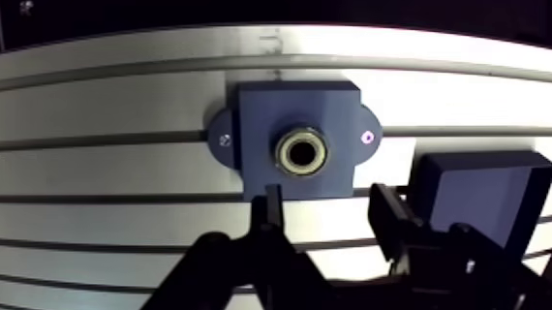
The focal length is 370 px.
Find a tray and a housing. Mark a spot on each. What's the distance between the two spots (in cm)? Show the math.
Tray: pixel (477, 193), depth ≈ 27.7 cm
Housing: pixel (260, 115), depth ≈ 22.4 cm
Gap across the image ≈ 19.3 cm
Depth gap = 27.7 - 22.4 = 5.3 cm
Distance = sqrt(gap across the image^2 + depth gap^2) = sqrt(19.3^2 + 5.3^2) = 20.0 cm
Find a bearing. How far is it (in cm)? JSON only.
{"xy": [300, 152], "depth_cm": 23.2}
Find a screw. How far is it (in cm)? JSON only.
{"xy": [225, 139], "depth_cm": 24.5}
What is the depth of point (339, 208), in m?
0.283
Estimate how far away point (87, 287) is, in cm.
31.9
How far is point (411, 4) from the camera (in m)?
0.222
